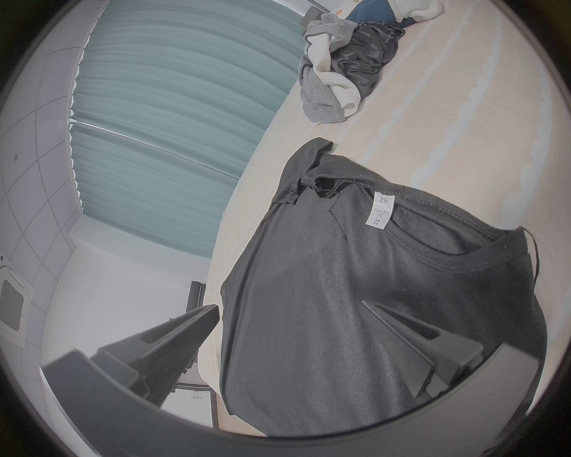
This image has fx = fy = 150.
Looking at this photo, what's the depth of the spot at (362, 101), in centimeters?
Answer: The spot at (362, 101) lies at roughly 18.9 cm from the camera.
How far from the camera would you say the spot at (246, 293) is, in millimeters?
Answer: The distance from the camera to the spot at (246, 293) is 336 mm.
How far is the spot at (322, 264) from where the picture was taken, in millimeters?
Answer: The z-distance from the camera to the spot at (322, 264) is 171 mm.
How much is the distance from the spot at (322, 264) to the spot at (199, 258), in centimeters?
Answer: The real-world distance between the spot at (322, 264) and the spot at (199, 258) is approximately 276.8 cm.
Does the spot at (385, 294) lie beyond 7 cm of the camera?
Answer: Yes.
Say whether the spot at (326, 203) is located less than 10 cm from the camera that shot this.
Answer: No.
